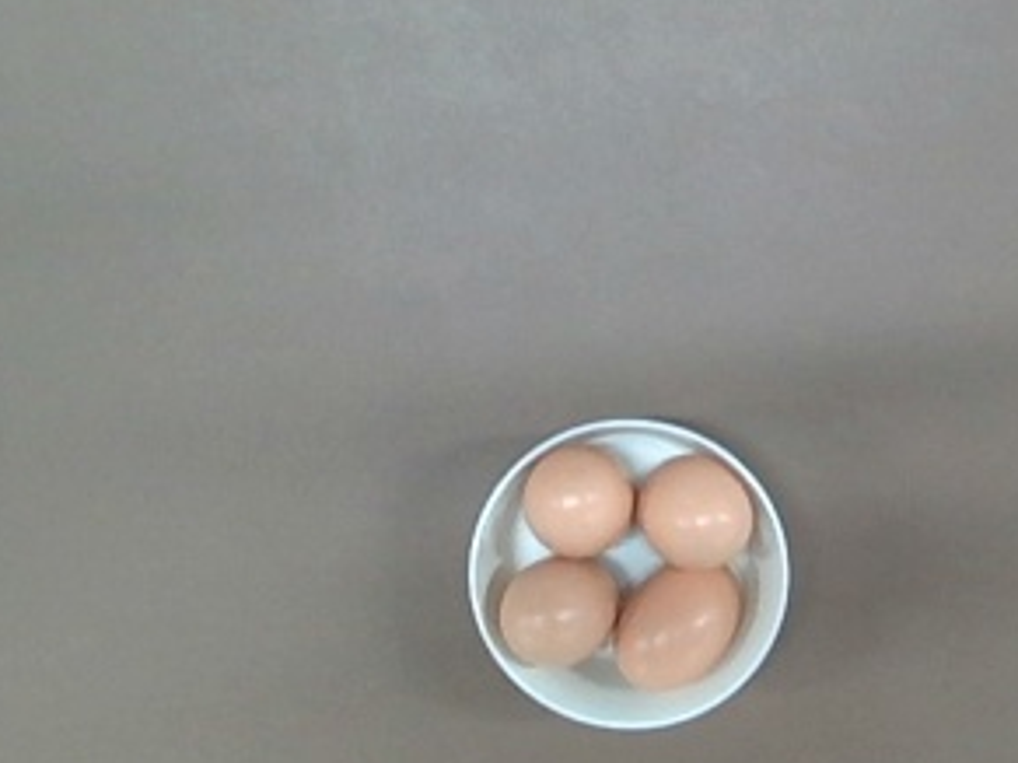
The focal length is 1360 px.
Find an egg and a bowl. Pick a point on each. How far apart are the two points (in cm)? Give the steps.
Egg: pixel (683, 617), depth ≈ 50.7 cm
Bowl: pixel (589, 691), depth ≈ 52.6 cm
Offset in the image plane ≈ 4.8 cm
Depth offset = 52.6 - 50.7 = 1.9 cm
Total distance = sqrt(offset in the image plane^2 + depth offset^2) = sqrt(4.8^2 + 1.9^2) = 5.2 cm
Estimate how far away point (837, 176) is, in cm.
53.1
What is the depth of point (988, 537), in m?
0.550
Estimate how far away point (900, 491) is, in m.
0.548
